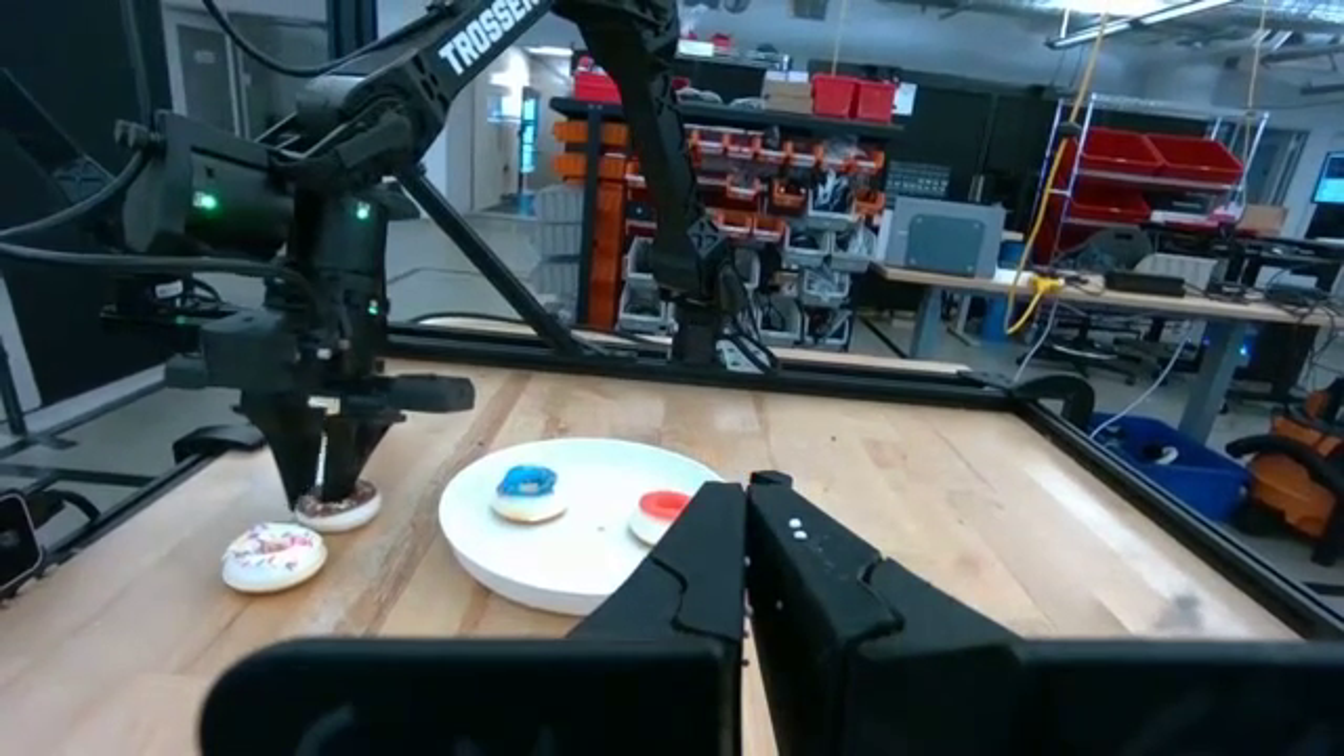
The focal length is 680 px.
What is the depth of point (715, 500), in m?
0.09
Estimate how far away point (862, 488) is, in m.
0.54
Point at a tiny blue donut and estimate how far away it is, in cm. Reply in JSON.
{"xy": [530, 479], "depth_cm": 46.0}
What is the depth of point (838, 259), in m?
2.04
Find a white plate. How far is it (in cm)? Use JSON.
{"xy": [553, 565], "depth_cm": 39.3}
